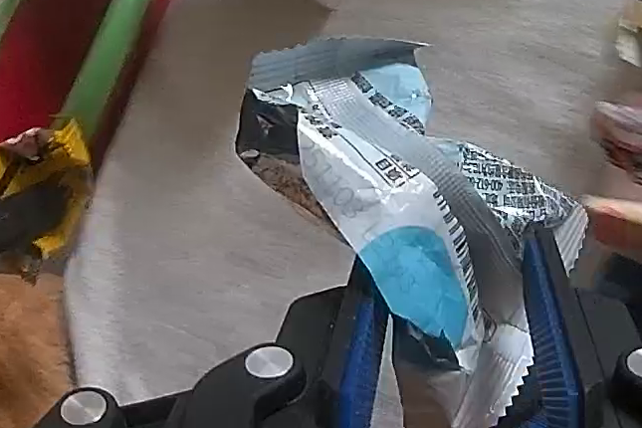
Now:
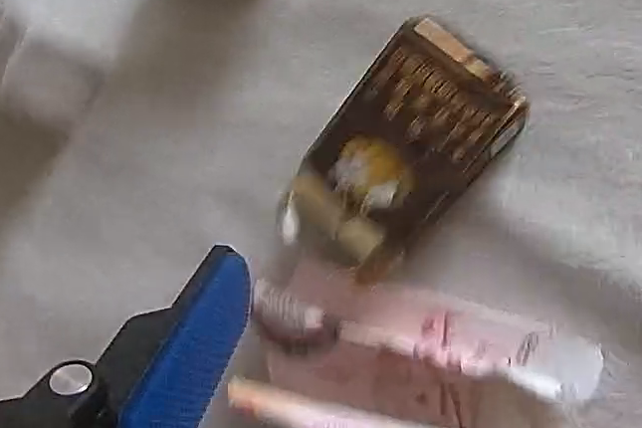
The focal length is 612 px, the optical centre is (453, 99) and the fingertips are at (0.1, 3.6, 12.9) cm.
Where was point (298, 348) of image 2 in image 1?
out of view
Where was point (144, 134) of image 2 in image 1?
[426, 3]
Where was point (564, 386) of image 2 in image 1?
out of view
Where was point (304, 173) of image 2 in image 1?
[634, 6]
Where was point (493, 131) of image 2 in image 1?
out of view
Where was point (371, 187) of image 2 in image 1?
out of view
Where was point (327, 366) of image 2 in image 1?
out of view
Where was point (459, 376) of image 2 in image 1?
out of view
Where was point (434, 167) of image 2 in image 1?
out of view
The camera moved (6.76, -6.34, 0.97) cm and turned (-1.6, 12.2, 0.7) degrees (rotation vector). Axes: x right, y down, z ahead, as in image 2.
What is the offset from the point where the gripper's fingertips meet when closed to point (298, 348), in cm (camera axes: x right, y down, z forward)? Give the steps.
Match in image 1: out of view, so can't triangulate
Depth ≈ 17.3 cm
Right of the camera ≈ -4.8 cm
Down from the camera ≈ 7.7 cm
From the fingertips = (right, down, depth) - fingertips = (-4.8, 7.7, 17.3) - (0.1, 3.6, 12.9) = (-4.9, 4.1, 4.4) cm
Is that point where the fingertips would close? no
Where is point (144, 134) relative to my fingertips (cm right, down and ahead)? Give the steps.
Match in image 1: (426, 3)
Lens distortion: large, but it mostly cancels out here
Corrected for the turn = (426, 3) rotated by (1.6, -12.2, -0.7) degrees = (290, -17)
Parallax in y = -17 - 134 = -151 px
Pixels from centre = -17 - 99 = -116 px
Depth = (focal length * move down - pixels from centre * move ahead) / parallax = (612 * (-6.34) - (-116) * 0.97) / (-151) = (-3880.08 - (-112.52)) / (-151) = -3767.56 / (-151) = 25.0 cm
Right of the camera ≈ -13.9 cm
Down from the camera ≈ 1.6 cm
From the fingertips = (right, down, depth) - fingertips = (-13.9, 1.6, 25.0) - (0.1, 3.6, 12.9) = (-14.0, -2.0, 12.1) cm
Is that point where the fingertips would close? no
